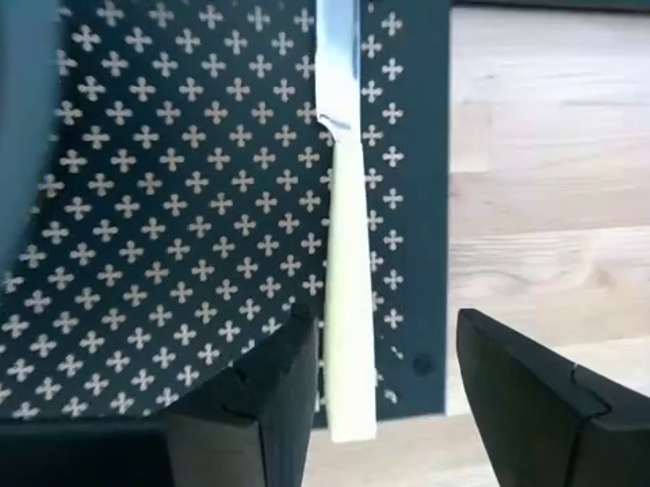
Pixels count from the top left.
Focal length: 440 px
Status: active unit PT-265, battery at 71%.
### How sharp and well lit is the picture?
It is brightly lit but somewhat soft and blurry.

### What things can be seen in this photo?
A knife, a dark patterned mat, a curved blue edge, a pale wooden surface and gripper fingers

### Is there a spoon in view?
No, there is no spoon in view.

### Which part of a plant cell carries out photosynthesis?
The chloroplast

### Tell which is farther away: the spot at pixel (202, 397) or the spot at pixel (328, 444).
spot at pixel (328, 444)

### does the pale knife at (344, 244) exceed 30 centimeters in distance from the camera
No

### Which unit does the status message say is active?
PT-265

